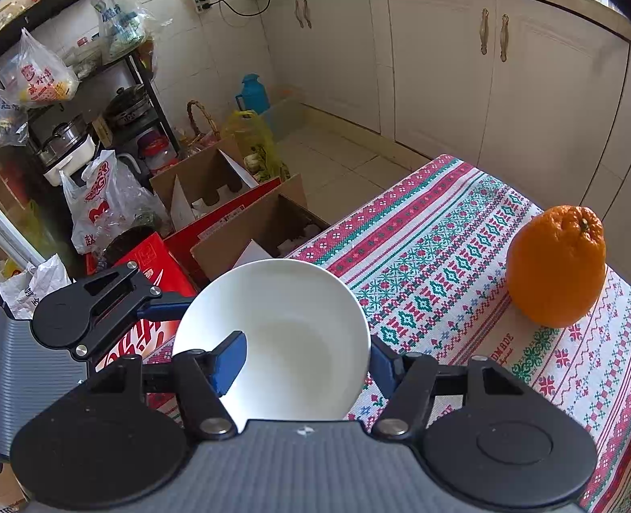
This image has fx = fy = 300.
<question>how far away is point x=178, y=302 from the camera in this shot
Tell me briefly.</question>
<answer>Depth: 16.2 centimetres.</answer>
<question>please estimate depth for point x=270, y=149
Answer in a sentence.</question>
<answer>Its depth is about 106.5 centimetres.</answer>
<question>nearer the camera? point x=433, y=179 or point x=279, y=388
Answer in a sentence.</question>
<answer>Point x=279, y=388 is closest.</answer>
<question>Is point x=412, y=205 set back farther from the camera than point x=334, y=335?</question>
<answer>Yes.</answer>
<question>Give me the depth of point x=236, y=134. Answer in a sentence.</question>
<answer>It's about 105.6 centimetres away.</answer>
